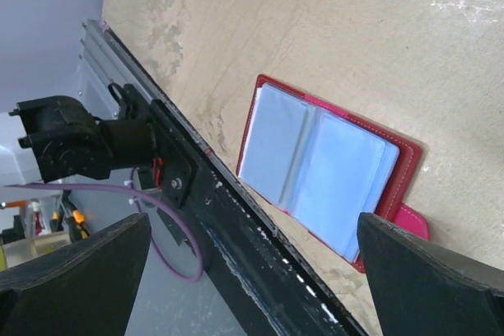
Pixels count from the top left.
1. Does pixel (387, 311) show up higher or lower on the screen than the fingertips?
lower
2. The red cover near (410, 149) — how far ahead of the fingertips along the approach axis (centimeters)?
7.6
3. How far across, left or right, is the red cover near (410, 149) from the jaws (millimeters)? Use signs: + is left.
-99
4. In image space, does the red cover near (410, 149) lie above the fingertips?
yes
